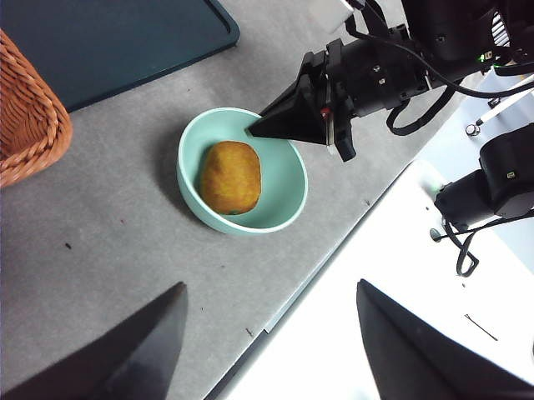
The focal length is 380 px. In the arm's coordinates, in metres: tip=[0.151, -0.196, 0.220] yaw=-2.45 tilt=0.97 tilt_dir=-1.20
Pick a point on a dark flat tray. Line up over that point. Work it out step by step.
Dark flat tray: pixel (108, 41)
Going straight down, the gripper lands at: (158, 369)
Offset right in the image ~ -0.097 m
Offset up in the image ~ 0.288 m
Image right, in the arm's axes = (cos(yaw), sin(yaw)) = (cos(-2.45), sin(-2.45)) = (-0.770, -0.638)
Image up, in the arm's axes = (-sin(yaw), cos(yaw)) = (0.638, -0.770)
Move = offset right * image right + offset up * image up = -0.097 * (-0.770, -0.638) + 0.288 * (0.638, -0.770) = (0.258, -0.160) m
New position = tip + move = (0.151, -0.196) + (0.258, -0.160) = (0.409, -0.356) m
Length of the move = sqrt(0.258**2 + (-0.160)**2) = 0.304 m
Lined up before moving (within 0.02 m)? 0.304 >= 0.02, so no
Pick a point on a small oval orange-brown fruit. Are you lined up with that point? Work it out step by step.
Small oval orange-brown fruit: pixel (229, 175)
Going straight down, the gripper lands at: (158, 369)
Offset right in the image ~ 0.027 m
Offset up in the image ~ 0.147 m
Image right, in the arm's axes = (cos(yaw), sin(yaw)) = (cos(-2.45), sin(-2.45)) = (-0.770, -0.638)
Image up, in the arm's axes = (-sin(yaw), cos(yaw)) = (0.638, -0.770)
Move = offset right * image right + offset up * image up = 0.027 * (-0.770, -0.638) + 0.147 * (0.638, -0.770) = (0.073, -0.130) m
New position = tip + move = (0.151, -0.196) + (0.073, -0.130) = (0.224, -0.326) m
Length of the move = sqrt(0.073**2 + (-0.130)**2) = 0.149 m
Lined up (within 0.02 m)? 0.149 >= 0.02, so no
